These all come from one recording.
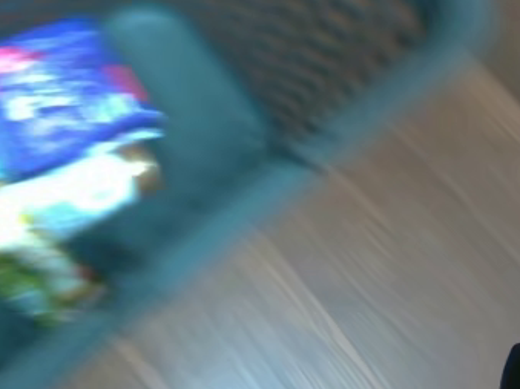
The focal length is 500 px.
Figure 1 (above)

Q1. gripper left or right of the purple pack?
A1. right

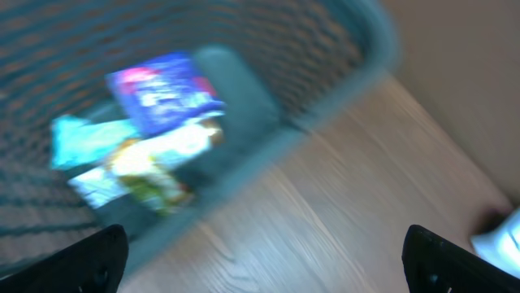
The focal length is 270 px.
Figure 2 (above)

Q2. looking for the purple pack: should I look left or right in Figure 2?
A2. left

